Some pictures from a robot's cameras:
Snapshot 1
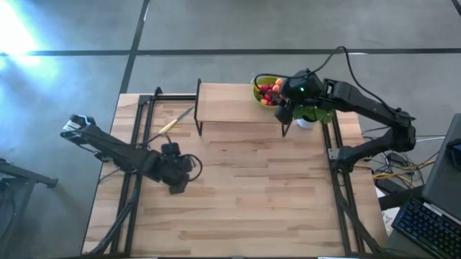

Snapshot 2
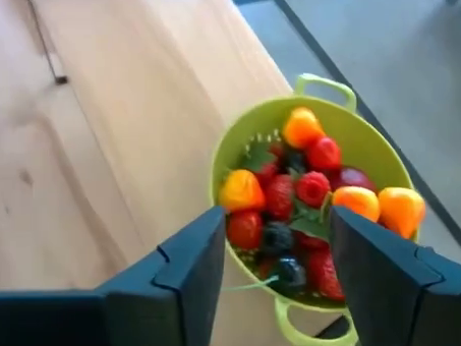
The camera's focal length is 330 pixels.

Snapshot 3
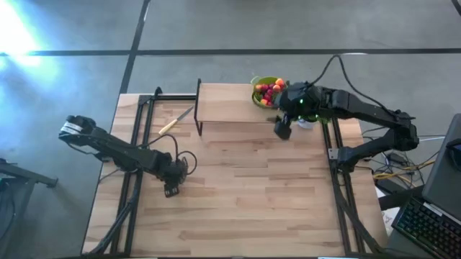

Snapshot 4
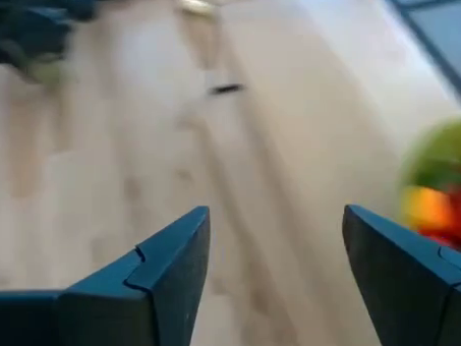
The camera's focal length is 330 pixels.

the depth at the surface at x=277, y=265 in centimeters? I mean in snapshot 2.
19.5 cm.
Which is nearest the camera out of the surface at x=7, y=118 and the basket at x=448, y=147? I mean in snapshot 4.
The basket at x=448, y=147.
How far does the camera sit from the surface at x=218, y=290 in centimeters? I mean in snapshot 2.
9.3 cm.
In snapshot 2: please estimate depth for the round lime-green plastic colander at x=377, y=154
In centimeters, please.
25.7 cm.
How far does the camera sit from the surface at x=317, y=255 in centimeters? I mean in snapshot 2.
20.8 cm.
